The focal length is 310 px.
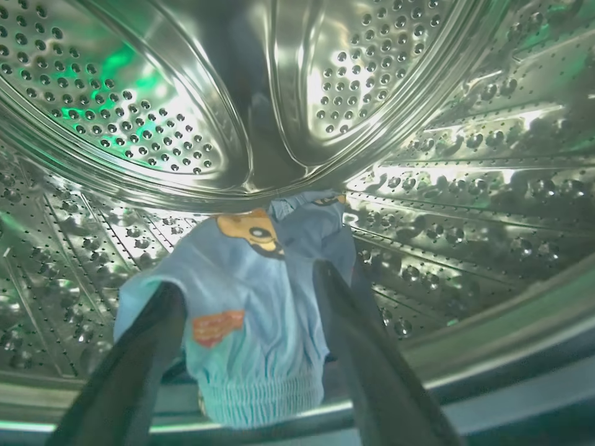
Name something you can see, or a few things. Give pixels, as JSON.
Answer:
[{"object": "blue garment", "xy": [262, 347]}]

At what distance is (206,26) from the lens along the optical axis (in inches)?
9.84

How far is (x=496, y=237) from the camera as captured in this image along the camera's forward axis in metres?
0.235

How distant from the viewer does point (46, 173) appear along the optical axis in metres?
0.278

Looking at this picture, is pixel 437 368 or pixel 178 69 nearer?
pixel 437 368

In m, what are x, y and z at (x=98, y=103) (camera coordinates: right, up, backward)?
(-0.203, 0.123, -0.283)

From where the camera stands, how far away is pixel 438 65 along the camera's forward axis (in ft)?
0.988

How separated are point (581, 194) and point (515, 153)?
0.055 m

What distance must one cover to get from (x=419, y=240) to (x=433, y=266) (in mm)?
28

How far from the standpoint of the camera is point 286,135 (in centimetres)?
33.9

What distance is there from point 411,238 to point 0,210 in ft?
1.182

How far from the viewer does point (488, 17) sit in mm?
263

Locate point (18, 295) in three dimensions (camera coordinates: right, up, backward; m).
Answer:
(-0.216, -0.057, -0.207)

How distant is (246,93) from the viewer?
298 millimetres

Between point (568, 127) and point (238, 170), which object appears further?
point (238, 170)

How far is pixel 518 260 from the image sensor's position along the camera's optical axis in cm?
21.7

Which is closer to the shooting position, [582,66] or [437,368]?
[437,368]

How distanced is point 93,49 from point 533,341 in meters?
0.366
